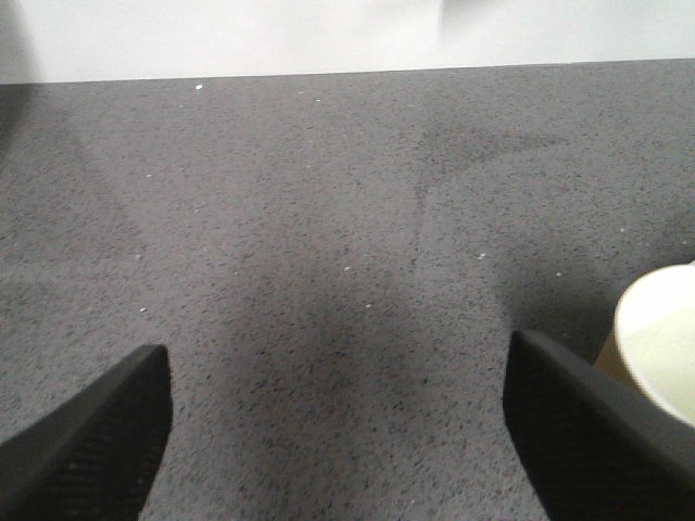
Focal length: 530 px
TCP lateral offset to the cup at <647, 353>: 0.161 m right
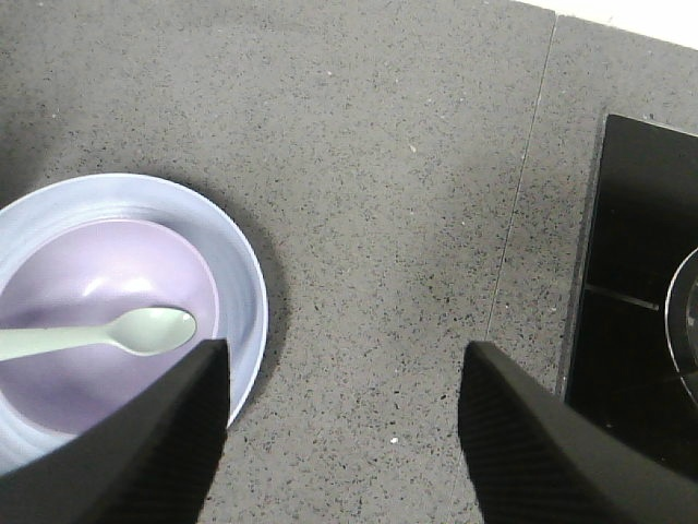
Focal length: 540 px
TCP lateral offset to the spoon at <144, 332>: 0.134 m left
